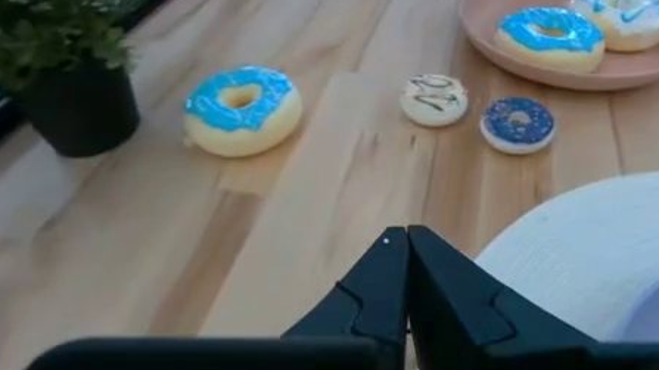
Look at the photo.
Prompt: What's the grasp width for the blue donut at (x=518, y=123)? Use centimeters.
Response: About 4.7 cm.

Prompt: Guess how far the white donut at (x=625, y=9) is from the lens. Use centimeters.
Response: About 38.6 cm.

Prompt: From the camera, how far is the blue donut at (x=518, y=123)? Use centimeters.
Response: About 32.0 cm.

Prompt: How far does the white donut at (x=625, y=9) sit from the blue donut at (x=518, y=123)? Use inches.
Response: About 6.4 in.

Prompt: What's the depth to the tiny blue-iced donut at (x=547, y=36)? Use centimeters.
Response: About 36.4 cm.

